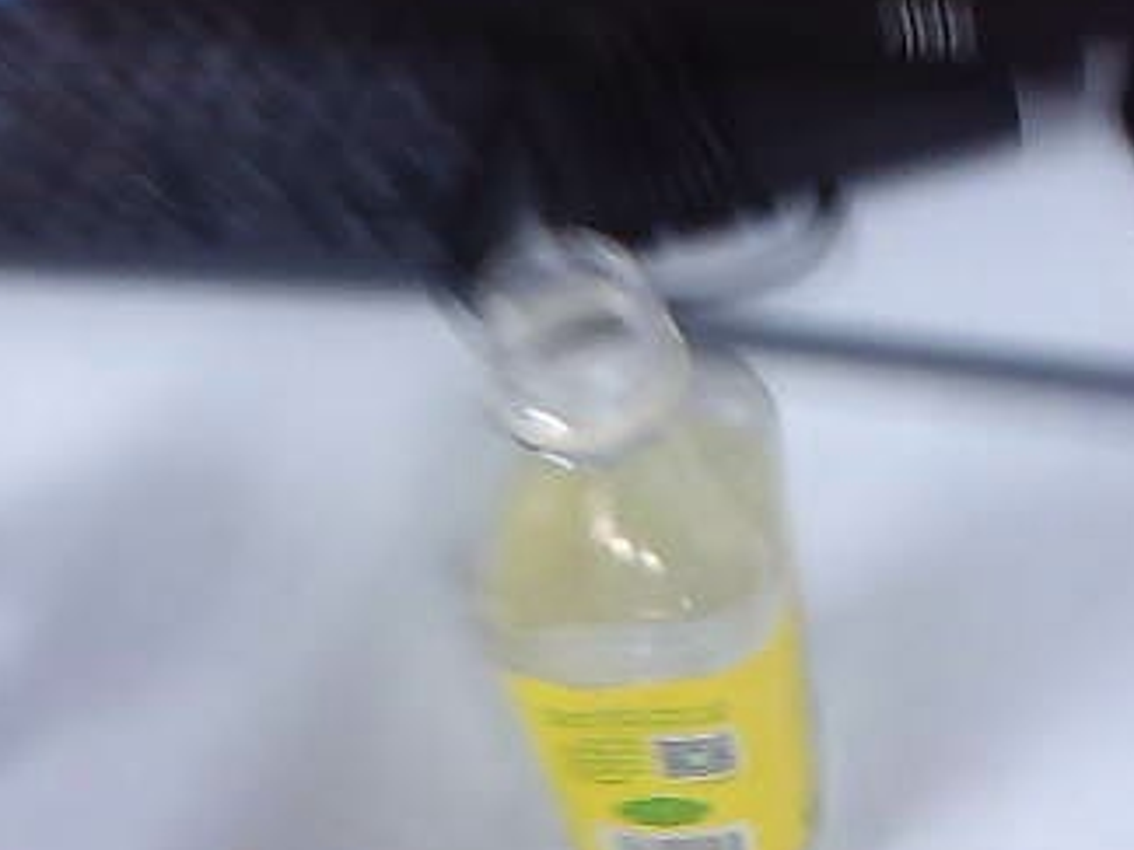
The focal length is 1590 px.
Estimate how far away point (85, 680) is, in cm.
42.3
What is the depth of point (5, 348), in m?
0.508
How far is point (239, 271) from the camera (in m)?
0.492
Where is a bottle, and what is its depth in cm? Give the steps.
Pixel: (638, 592)
Edge pixels: (481, 591), (786, 549)
Apparent size = sqrt((786 - 481)^2 + (591 - 549)^2) = 308 px
Actual size ≈ 5.5 cm
Distance from the camera = focal length * actual size / apparent size = 1590 * 5.5 / 308 = 28.4 cm
